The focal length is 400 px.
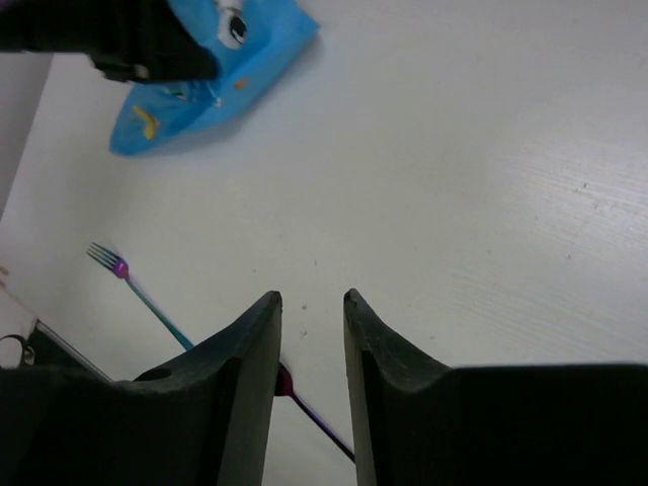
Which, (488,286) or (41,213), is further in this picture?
(41,213)

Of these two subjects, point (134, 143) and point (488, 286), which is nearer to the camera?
point (488, 286)

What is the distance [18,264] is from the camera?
59.8 cm

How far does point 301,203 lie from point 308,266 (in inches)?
2.62

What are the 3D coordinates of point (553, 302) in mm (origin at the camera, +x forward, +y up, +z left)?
(321, -45, -184)

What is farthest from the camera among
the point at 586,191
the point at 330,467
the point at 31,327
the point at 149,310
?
the point at 31,327

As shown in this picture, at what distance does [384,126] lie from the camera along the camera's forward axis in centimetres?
38.5

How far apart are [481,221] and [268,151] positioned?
0.231 metres

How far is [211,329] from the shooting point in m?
0.453

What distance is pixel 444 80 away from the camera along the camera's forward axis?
0.365 meters

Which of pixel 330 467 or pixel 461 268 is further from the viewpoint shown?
pixel 330 467

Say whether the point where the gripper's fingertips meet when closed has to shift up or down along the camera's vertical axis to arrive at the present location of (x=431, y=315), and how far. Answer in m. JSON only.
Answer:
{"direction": "down", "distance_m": 0.043}

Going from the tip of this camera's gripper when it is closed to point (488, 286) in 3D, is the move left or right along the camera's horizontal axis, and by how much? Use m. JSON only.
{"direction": "right", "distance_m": 0.144}

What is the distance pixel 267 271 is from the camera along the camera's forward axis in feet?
1.404

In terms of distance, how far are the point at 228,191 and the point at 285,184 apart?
0.240 ft

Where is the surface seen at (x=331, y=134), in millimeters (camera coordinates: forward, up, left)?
(407, 114, -6)

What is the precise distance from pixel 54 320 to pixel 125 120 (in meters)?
0.299

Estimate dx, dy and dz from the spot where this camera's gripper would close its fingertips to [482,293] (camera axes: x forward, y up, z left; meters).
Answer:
(0.193, -0.021, -0.139)

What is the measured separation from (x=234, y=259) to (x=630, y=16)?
0.415 meters

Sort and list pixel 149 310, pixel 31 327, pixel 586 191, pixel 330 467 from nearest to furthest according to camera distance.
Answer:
pixel 586 191 → pixel 330 467 → pixel 149 310 → pixel 31 327

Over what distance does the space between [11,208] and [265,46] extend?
0.499 m

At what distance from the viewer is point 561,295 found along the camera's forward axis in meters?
0.319

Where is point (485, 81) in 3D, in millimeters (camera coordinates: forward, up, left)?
(350, 145, -141)

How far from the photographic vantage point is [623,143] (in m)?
0.308

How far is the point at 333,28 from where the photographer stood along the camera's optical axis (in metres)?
0.413

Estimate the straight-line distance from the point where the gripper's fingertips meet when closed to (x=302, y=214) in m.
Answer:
0.272

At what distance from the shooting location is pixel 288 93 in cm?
43.0
